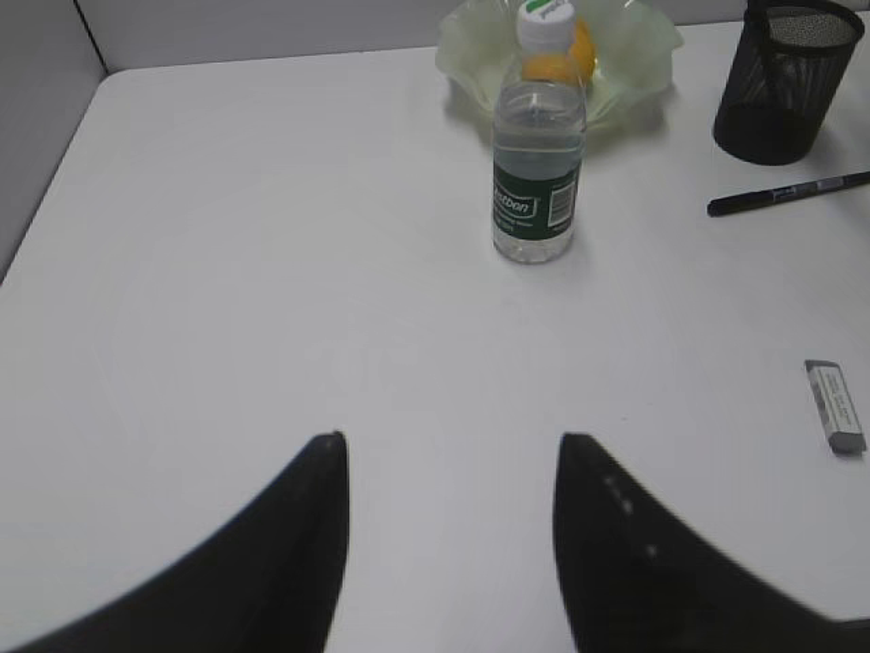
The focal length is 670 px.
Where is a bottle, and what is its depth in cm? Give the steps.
Location: (538, 125)
Opposite edges: (493, 130), (583, 131)
Size in pixels = √((583 - 493)² + (131 - 130)²) = 90 px
True size ≈ 5.4 cm
Distance = focal length × true size / size in pixels = 670 × 5.4 / 90 = 40.2 cm
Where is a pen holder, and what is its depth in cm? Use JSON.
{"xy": [795, 46], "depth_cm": 46.6}
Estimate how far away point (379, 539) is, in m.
0.349
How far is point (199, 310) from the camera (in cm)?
45.8
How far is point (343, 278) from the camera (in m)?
0.473
